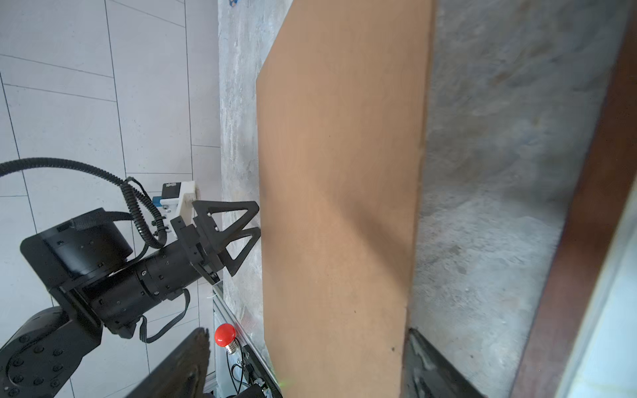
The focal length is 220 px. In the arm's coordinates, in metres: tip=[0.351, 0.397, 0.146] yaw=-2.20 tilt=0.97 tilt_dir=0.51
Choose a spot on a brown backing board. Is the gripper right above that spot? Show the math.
Brown backing board: pixel (341, 82)
Going straight down, the gripper lands at: (378, 302)
Gap right in the picture ≈ -0.035 m
Gap up in the picture ≈ 0.123 m
Picture right, in the arm's axes = (cos(yaw), sin(yaw)) = (cos(-2.20), sin(-2.20)) = (-0.589, -0.808)
Picture up, in the arm's axes = (-sin(yaw), cos(yaw)) = (0.808, -0.589)
Move = gap right × picture right + gap up × picture up = -0.035 × (-0.589, -0.808) + 0.123 × (0.808, -0.589) = (0.120, -0.044) m
New position = tip + move = (0.351, 0.397) + (0.120, -0.044) = (0.471, 0.353) m
Distance to move = √(0.120² + (-0.044)²) = 0.128 m
Lined up (within 0.02 m)? 0.128 ≥ 0.02, so no
